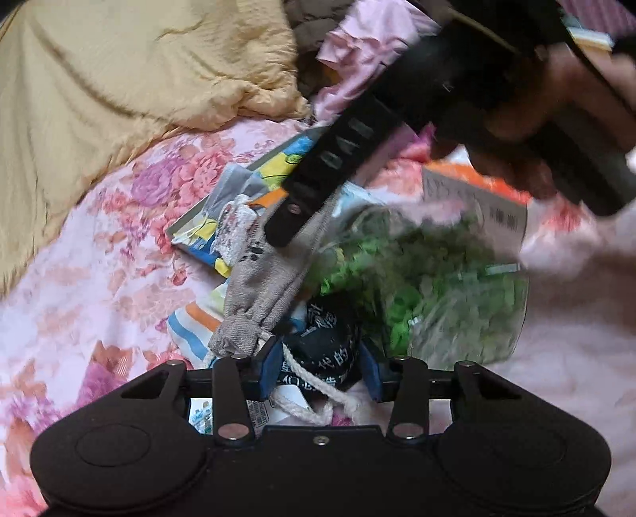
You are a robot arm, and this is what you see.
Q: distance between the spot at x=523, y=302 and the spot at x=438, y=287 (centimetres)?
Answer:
approximately 5.4 centimetres
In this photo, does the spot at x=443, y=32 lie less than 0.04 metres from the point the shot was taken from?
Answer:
no
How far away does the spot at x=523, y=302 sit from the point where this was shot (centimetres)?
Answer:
approximately 14.3 centimetres
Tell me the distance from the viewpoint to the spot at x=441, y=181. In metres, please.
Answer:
approximately 0.272 metres
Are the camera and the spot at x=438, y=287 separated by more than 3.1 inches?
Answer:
yes
